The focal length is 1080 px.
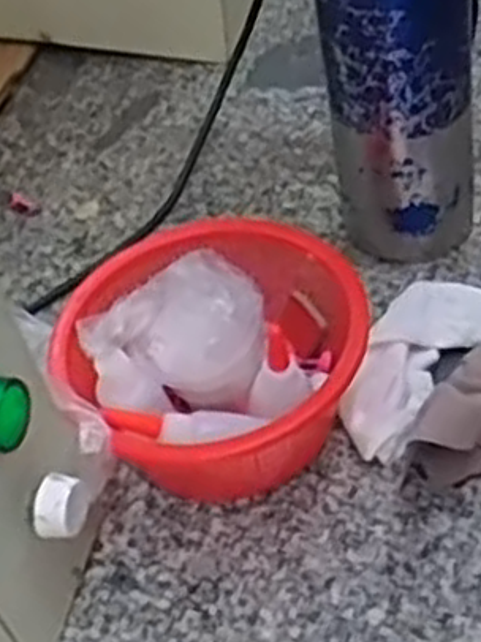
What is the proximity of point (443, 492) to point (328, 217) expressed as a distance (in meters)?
0.215

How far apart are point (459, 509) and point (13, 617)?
205 mm

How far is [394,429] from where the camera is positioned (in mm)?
532

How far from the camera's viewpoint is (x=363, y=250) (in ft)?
2.104

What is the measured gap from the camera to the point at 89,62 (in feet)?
2.720

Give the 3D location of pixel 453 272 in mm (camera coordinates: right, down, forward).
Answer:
(123, -28, 617)

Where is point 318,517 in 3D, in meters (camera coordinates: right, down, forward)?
(0.038, 0.095, 0.525)

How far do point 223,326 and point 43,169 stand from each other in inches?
12.51

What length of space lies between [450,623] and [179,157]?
1.243ft

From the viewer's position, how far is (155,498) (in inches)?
21.59

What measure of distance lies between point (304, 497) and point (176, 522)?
6.3cm

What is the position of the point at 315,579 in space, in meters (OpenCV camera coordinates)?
(0.035, 0.119, 0.504)

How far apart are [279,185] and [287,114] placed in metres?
0.073

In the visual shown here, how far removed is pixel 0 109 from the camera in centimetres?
79.8

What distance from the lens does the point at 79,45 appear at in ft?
2.729

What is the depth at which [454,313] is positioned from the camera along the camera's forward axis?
578 mm

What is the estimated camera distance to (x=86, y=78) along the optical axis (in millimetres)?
815

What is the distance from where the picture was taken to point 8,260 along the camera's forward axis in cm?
69.2
